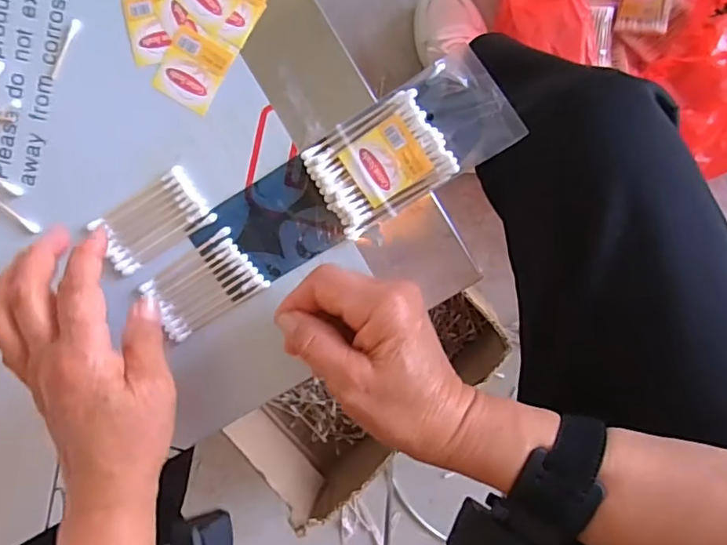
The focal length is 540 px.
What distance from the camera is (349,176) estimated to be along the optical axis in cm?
32.3

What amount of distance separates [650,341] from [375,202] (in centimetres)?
16.7

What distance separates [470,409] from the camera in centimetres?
28.1

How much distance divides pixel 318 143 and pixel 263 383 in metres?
0.160

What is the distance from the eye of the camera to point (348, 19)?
0.749m

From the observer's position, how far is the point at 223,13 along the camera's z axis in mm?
320

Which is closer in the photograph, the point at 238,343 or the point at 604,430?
the point at 604,430

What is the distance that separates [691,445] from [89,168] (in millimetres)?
377

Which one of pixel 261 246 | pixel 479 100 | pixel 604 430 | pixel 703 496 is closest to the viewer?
pixel 703 496

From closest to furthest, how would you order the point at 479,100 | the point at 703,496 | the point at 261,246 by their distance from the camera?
the point at 703,496, the point at 479,100, the point at 261,246

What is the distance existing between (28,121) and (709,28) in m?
0.664

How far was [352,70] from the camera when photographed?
323 mm

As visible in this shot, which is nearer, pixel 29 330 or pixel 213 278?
pixel 29 330

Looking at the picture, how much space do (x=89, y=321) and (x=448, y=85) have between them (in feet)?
0.783

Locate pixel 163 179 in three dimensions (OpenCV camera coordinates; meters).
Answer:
(-0.126, -0.060, 0.339)

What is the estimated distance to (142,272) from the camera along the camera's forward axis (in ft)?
1.158

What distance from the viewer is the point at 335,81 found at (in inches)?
12.75

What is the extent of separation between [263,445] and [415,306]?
539 millimetres

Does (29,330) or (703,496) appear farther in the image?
(29,330)

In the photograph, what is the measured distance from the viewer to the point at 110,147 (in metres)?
0.344

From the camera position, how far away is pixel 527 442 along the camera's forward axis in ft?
0.878

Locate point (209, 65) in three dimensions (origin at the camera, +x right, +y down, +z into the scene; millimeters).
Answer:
(-96, -129, 327)

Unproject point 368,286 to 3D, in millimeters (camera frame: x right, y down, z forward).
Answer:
(2, 6, 274)
